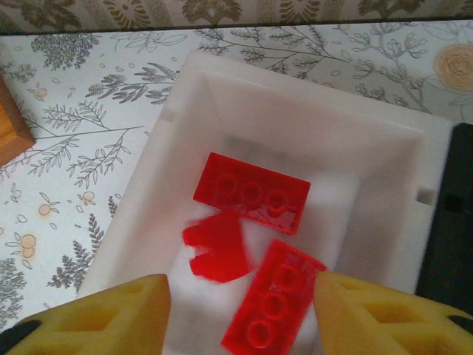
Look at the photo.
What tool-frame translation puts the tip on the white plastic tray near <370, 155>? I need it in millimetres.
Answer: Head 67 mm right, 20 mm up and 68 mm forward.
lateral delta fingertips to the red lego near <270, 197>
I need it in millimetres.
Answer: Should be 18 mm right.
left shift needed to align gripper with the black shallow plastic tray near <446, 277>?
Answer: no
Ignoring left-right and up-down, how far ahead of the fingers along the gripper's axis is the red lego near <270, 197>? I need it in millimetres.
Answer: Roughly 79 mm.
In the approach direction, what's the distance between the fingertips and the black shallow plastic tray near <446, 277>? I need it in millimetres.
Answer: Around 9 mm to go.
